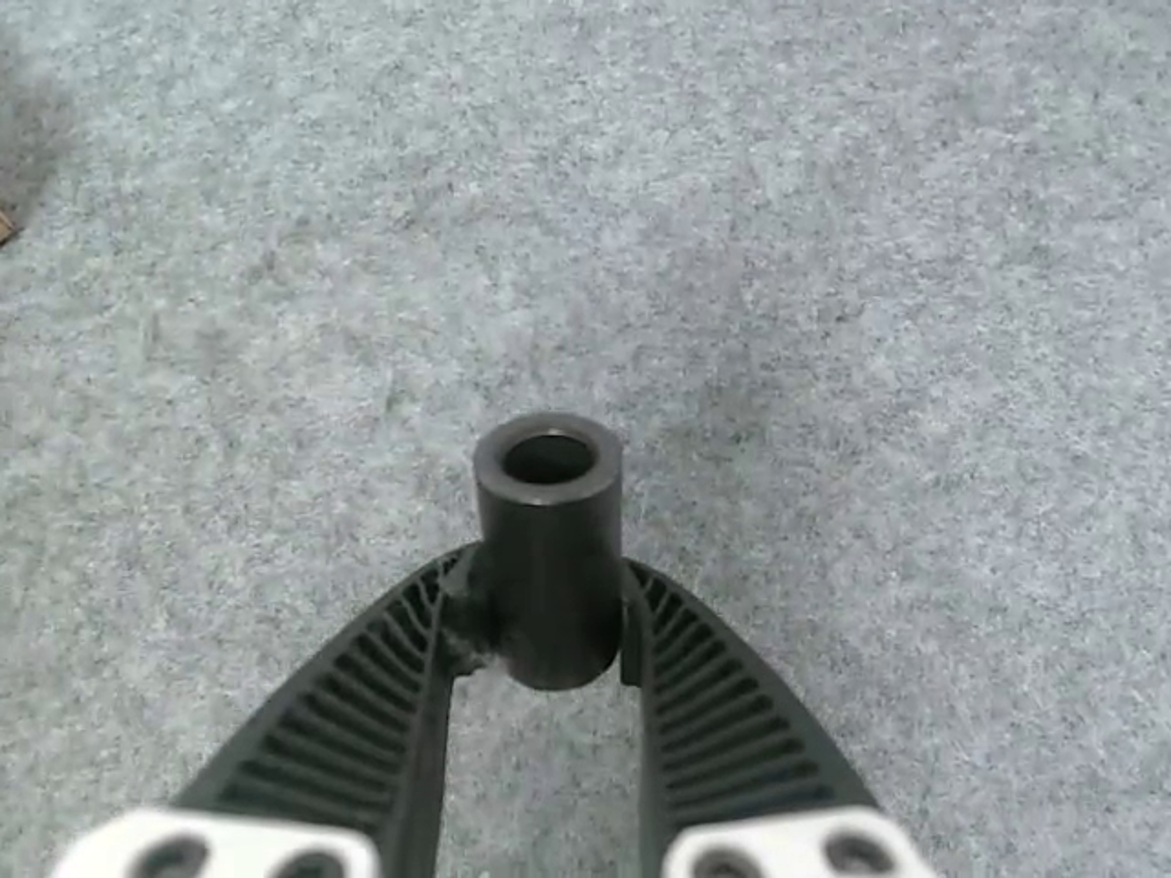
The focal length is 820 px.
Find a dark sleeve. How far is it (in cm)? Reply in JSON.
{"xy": [547, 531], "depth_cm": 10.9}
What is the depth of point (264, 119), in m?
0.309
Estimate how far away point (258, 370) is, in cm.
26.8
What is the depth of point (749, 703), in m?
0.096
